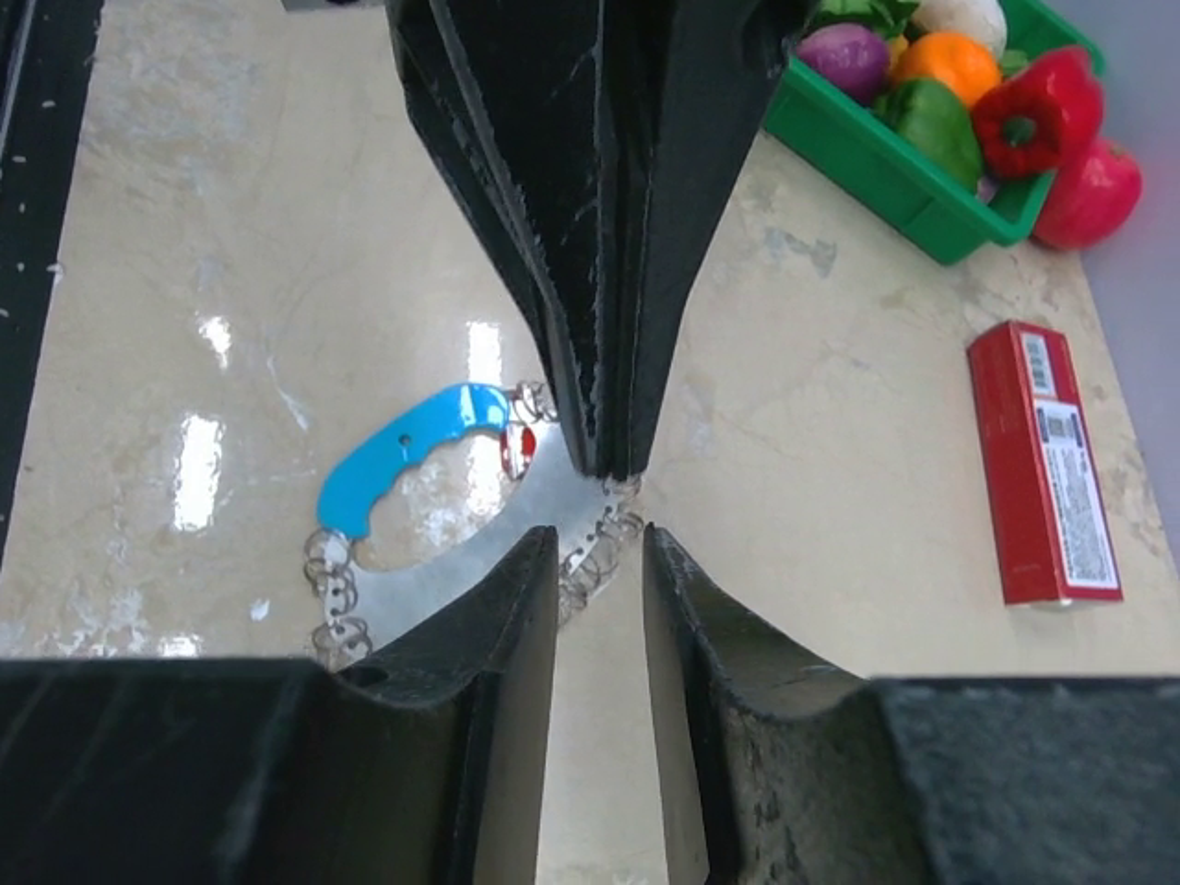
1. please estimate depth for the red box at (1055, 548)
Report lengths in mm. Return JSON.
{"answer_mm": 432}
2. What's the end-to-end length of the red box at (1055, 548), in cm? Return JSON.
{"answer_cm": 18.6}
